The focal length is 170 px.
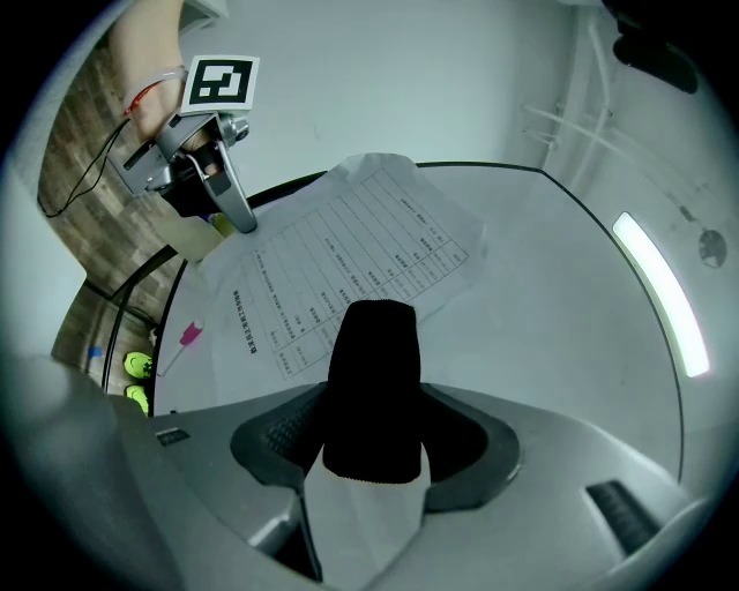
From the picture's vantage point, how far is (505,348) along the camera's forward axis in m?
0.104

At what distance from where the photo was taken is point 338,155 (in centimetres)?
28.5

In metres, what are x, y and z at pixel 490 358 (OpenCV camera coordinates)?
(0.080, 0.042, 0.102)

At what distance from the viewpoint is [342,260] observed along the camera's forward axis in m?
0.155

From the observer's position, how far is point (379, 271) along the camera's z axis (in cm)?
14.6

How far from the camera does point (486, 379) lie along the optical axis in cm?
9.6

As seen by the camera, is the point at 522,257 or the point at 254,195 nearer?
the point at 522,257

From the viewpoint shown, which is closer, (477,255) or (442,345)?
(442,345)

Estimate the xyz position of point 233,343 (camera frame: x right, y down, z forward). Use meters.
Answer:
(-0.121, 0.040, 0.126)

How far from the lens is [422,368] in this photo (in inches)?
4.16

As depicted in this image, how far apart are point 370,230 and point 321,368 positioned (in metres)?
0.135

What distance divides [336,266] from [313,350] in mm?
75

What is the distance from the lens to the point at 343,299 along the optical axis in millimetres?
136

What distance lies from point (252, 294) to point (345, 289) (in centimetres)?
9.3

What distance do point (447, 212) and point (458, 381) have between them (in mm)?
166

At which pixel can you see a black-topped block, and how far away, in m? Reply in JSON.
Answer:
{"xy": [373, 371], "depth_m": 0.106}

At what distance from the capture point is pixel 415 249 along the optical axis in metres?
0.153

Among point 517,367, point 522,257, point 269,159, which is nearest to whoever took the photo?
point 517,367
